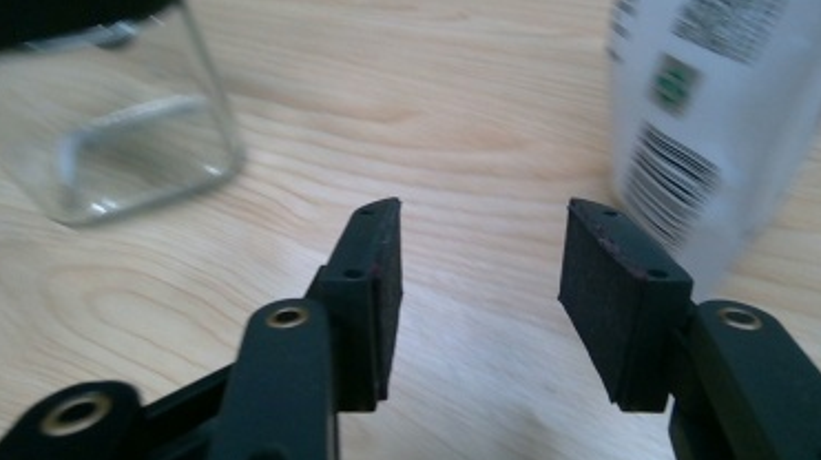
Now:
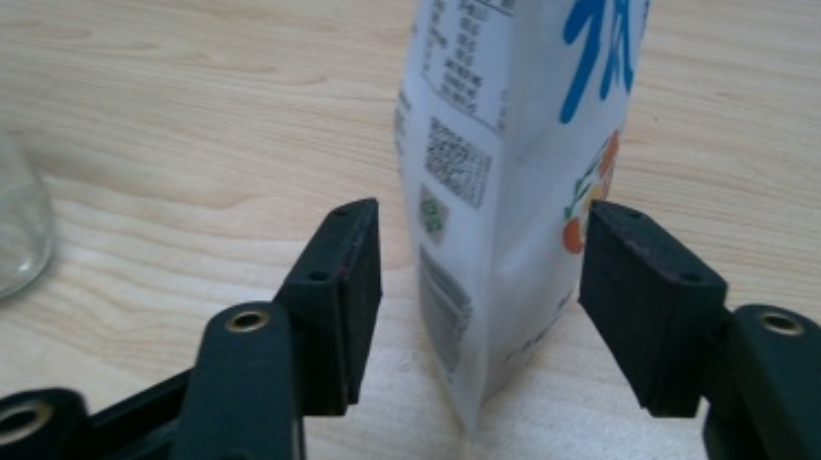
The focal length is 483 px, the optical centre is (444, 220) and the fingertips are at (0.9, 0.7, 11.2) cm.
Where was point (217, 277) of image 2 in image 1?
[394, 179]
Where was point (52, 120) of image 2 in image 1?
[216, 48]
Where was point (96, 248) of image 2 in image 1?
[277, 152]
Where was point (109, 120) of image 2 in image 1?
[268, 48]
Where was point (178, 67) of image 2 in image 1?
[325, 5]
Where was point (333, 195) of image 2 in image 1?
[493, 114]
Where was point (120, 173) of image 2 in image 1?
[287, 92]
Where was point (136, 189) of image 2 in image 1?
[304, 104]
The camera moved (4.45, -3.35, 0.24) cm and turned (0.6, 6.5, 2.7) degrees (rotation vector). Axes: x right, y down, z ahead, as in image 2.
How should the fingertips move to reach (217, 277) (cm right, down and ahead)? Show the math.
In image 1: (394, 179)
Lens distortion: small
With the camera's turn undone = (394, 179) rotated by (-0.6, -6.5, -2.7) degrees = (336, 187)
Disparity in x = 336 - 217 = 119 px
Pixels from centre = 336 - 444 = -108 px
Depth = (focal length × move right - pixels from centre × move ahead) / disparity = (483 × 4.45 - (-108) × 0.24) / 119 = (2149.35 - (-25.92)) / 119 = 2175.27 / 119 = 18.3 cm
Right of the camera = (x - centre x) × depth / focal length = (217 - 444) × 18.3 / 483 = -8.6 cm
Down from the camera = (y - centre y) × depth / focal length = (277 - 220) × 18.3 / 483 = 2.2 cm
Offset = (right, down, depth) - fingertips = (-8.6, 2.2, 18.3) - (0.9, 0.7, 11.2) = (-9.5, 1.5, 7.1) cm
Is that point where the fingertips would close? no
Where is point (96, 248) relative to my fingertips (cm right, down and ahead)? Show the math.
In image 1: (277, 152)
Lens distortion: small
With the camera's turn undone = (277, 152) rotated by (-0.6, -6.5, -2.7) degrees = (210, 164)
Disparity in x = 210 - 96 = 114 px
Pixels from centre = 210 - 444 = -234 px
Depth = (focal length × move right - pixels from centre × move ahead) / disparity = (483 × 4.45 - (-234) × 0.24) / 114 = (2149.35 - (-56.16)) / 114 = 2205.51 / 114 = 19.3 cm
Right of the camera = (x - centre x) × depth / focal length = (96 - 444) × 19.3 / 483 = -13.9 cm
Down from the camera = (y - centre y) × depth / focal length = (248 - 220) × 19.3 / 483 = 1.1 cm
Offset = (right, down, depth) - fingertips = (-13.9, 1.1, 19.3) - (0.9, 0.7, 11.2) = (-14.8, 0.4, 8.1) cm
Is that point where the fingertips would close? no
